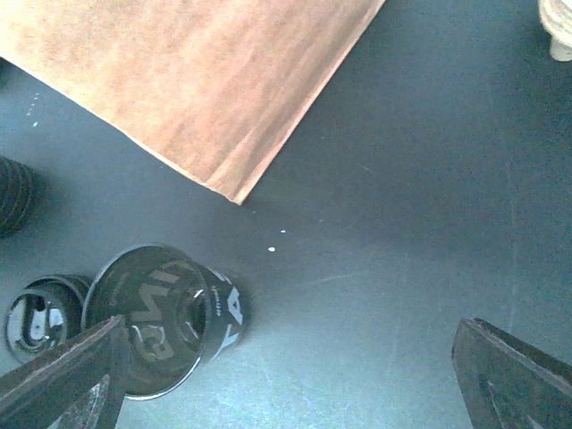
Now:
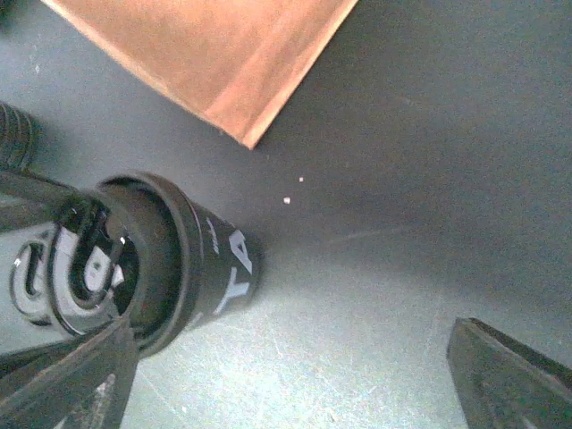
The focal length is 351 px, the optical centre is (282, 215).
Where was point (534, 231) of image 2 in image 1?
[464, 273]
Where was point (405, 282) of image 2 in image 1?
[369, 316]
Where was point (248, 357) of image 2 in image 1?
[241, 385]
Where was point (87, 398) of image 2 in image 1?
on the gripper
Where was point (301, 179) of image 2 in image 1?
[283, 231]
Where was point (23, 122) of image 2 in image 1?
[24, 176]
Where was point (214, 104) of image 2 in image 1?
[213, 175]
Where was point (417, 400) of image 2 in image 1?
[383, 413]
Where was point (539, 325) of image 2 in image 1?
hidden
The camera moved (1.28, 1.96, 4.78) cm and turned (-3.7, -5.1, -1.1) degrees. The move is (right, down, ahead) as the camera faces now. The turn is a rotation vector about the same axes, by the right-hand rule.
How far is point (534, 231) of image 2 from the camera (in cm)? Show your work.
Match in image 1: (464, 273)
Lens distortion: small
With the camera's turn undone = (464, 273) rotated by (3.7, 5.1, 1.1) degrees = (503, 256)
Parallax in x = 503 − 534 = -31 px
Pixels from centre = 503 − 282 = 221 px
Depth = (focal length × move right − pixels from centre × move ahead) ÷ parallax = (351 × 1.28 − 221 × 4.78) ÷ (-31) = (449.28 − 1056.38) ÷ (-31) = -607.1 ÷ (-31) = 19.6 cm
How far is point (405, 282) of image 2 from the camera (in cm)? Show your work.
Match in image 1: (369, 316)
Lens distortion: small
With the camera's turn undone = (369, 316) rotated by (3.7, 5.1, 1.1) degrees = (399, 296)
Parallax in y = 296 − 282 = 14 px
Pixels from centre = 296 − 215 = 81 px
Depth = (focal length × move down − pixels from centre × move ahead) ÷ parallax = (351 × 1.96 − 81 × 4.78) ÷ 14 = (687.96 − 387.18) ÷ 14 = 300.78 ÷ 14 = 21.5 cm
